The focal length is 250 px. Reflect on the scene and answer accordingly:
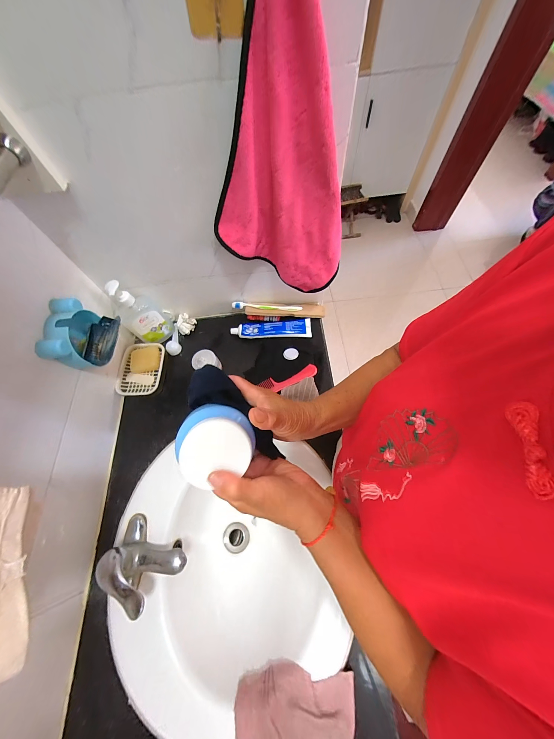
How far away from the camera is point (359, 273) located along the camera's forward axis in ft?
6.05

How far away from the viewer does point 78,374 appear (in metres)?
0.53

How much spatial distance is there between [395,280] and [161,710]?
7.145 ft

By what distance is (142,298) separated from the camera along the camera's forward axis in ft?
2.02

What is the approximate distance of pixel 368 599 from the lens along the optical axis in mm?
241

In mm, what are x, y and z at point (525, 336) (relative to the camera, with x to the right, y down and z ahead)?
(180, -24, 180)

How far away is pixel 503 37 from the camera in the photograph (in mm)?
1072

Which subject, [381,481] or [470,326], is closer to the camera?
[470,326]

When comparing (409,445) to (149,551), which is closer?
(409,445)

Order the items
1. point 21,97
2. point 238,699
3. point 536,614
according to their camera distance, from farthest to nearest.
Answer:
point 238,699 → point 21,97 → point 536,614

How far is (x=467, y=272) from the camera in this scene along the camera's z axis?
1.85 meters

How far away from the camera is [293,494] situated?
25.6 centimetres

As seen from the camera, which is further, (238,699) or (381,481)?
(238,699)

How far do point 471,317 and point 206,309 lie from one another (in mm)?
595

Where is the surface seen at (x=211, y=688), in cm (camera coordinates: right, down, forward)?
(-10.4, 50.6, 39.2)

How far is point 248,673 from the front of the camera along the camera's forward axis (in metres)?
0.41

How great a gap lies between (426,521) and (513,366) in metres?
0.13

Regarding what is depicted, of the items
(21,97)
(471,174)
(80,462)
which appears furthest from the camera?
(471,174)

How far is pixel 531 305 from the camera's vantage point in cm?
18.7

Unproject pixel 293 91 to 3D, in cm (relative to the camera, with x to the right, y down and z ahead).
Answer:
(2.0, -32.2, 28.7)

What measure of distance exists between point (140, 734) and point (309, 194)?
899 millimetres

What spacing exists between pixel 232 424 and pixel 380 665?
268 mm

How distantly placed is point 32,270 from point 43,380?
209 millimetres
